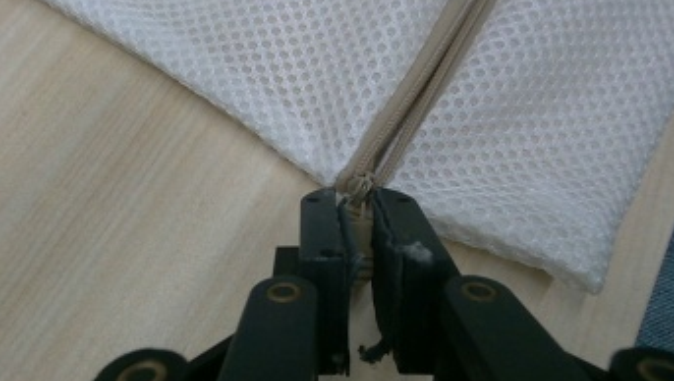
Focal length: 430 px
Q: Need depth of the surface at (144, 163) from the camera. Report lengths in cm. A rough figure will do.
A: 13
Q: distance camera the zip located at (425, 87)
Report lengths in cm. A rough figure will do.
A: 14
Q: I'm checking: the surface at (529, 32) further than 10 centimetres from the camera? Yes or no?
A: yes
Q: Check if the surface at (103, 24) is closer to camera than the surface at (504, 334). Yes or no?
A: no
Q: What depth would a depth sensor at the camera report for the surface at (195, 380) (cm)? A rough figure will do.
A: 6
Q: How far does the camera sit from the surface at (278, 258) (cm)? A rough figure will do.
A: 9
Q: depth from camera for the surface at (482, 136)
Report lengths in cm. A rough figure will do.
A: 14
